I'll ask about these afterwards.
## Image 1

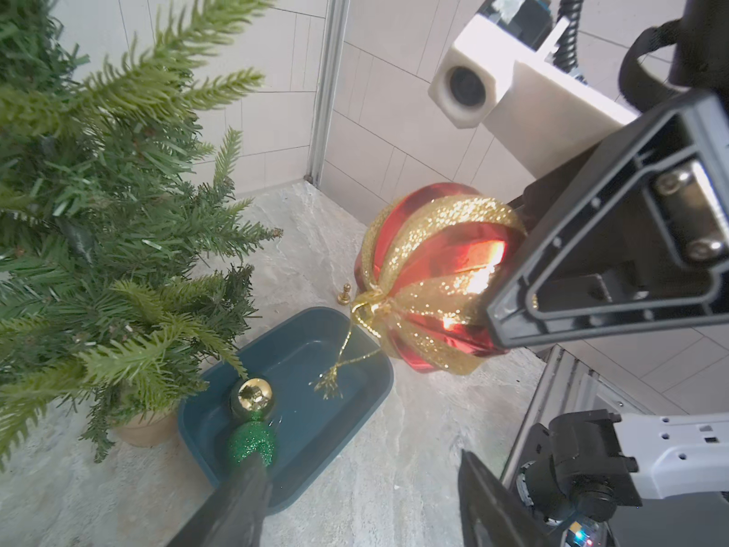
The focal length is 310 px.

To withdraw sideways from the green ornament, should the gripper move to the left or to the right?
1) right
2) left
1
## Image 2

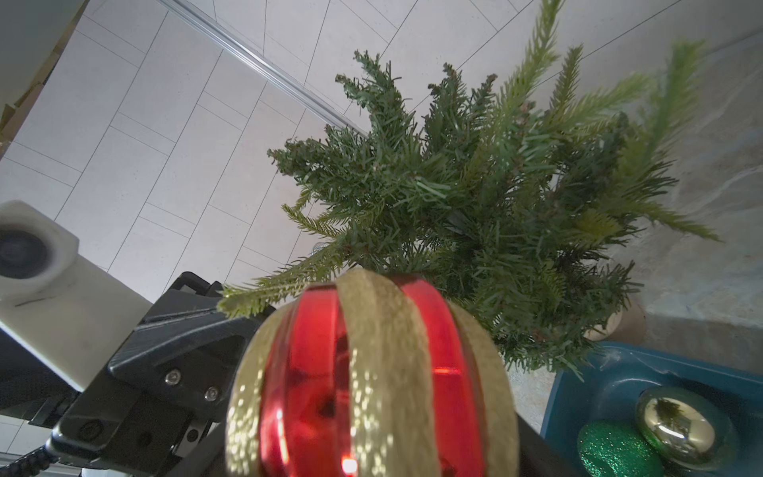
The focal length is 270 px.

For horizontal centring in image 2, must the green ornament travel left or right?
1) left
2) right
1
